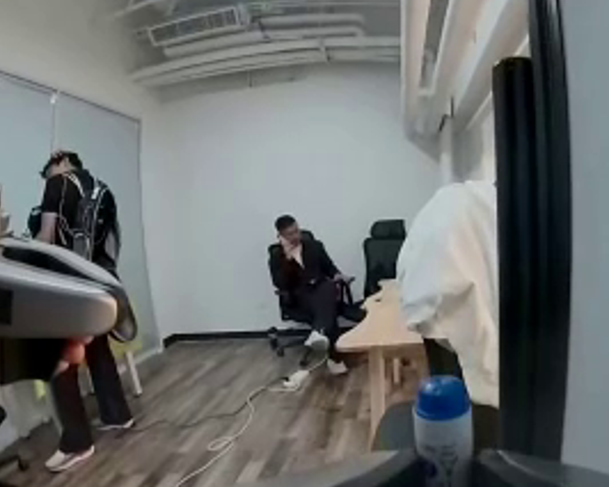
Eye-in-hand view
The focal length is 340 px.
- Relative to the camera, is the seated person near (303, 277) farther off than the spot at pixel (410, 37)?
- yes
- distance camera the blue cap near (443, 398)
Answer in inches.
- The blue cap near (443, 398) sits about 3 in away.
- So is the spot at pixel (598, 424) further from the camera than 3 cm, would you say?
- yes
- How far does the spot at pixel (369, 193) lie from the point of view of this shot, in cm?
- It's roughly 321 cm from the lens.
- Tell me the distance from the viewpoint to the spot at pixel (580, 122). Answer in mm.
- Maybe 91 mm.
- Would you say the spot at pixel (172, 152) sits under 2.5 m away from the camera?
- no
